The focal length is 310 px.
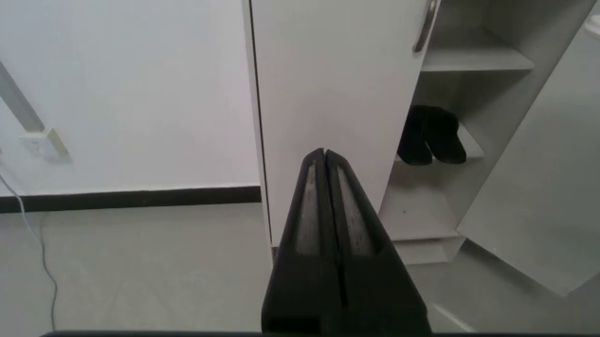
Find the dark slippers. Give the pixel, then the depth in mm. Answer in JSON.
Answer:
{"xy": [432, 136], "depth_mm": 711}

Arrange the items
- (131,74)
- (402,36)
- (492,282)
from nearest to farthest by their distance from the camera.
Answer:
(402,36) → (131,74) → (492,282)

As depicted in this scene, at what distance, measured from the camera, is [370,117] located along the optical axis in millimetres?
512

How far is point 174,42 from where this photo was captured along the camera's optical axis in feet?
2.19

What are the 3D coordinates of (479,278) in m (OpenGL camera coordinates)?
(0.505, -0.312, -0.872)

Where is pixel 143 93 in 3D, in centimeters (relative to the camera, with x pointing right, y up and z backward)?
(-37.1, 17.9, -74.0)

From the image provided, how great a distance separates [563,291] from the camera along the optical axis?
2.165ft

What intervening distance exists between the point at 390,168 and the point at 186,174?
606 mm

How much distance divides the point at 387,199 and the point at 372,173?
28.2 cm

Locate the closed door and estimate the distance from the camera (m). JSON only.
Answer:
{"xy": [328, 84], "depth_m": 0.461}

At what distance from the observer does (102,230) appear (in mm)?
930

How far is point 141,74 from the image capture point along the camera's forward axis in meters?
0.71

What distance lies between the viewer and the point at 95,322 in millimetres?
750

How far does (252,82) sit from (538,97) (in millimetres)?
476

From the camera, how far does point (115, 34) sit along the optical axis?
2.134 ft

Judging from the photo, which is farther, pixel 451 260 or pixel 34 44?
pixel 451 260

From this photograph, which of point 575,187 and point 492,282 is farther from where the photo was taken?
point 492,282

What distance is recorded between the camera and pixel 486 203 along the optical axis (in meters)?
0.68
